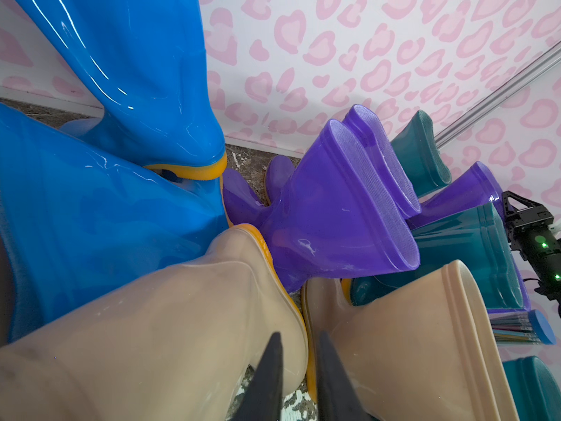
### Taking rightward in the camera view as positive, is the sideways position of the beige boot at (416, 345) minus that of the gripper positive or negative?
Positive

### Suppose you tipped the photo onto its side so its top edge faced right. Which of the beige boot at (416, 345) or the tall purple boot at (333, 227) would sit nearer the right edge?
The tall purple boot

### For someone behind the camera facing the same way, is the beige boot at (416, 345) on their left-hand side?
No

